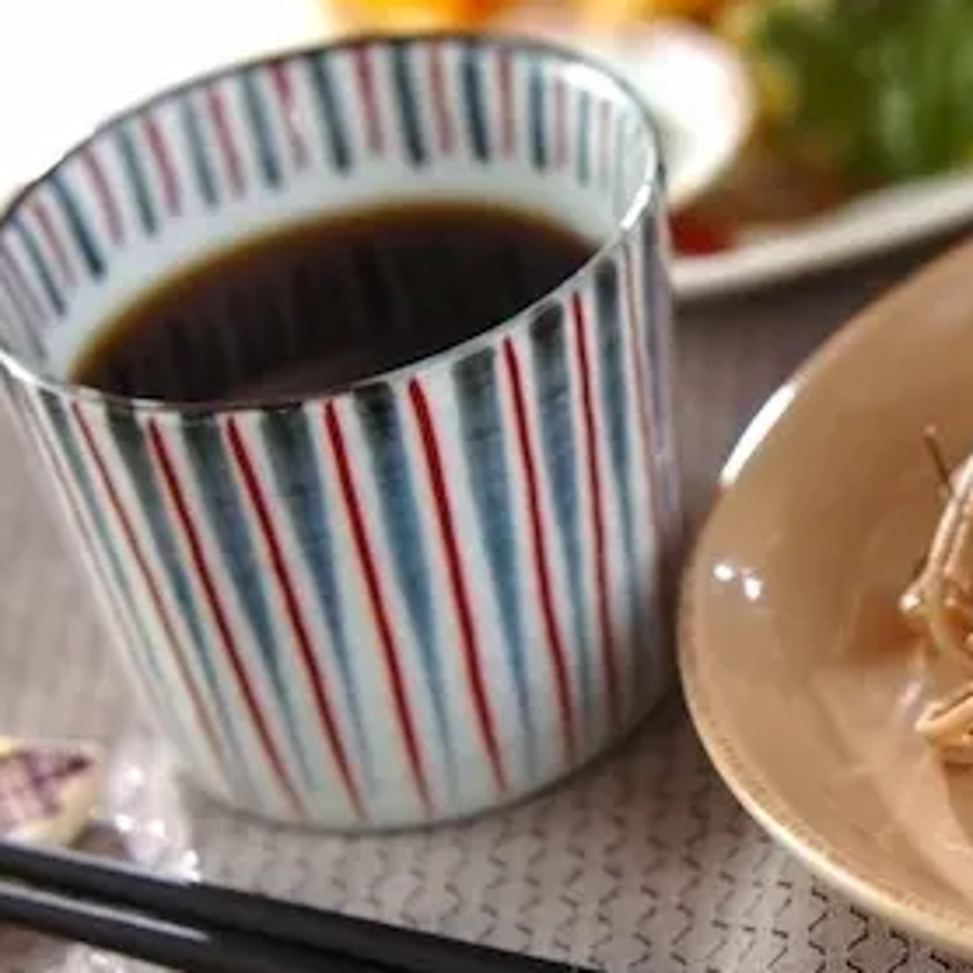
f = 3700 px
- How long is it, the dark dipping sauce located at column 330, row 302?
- approximately 63mm
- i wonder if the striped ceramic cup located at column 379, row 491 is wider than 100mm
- no
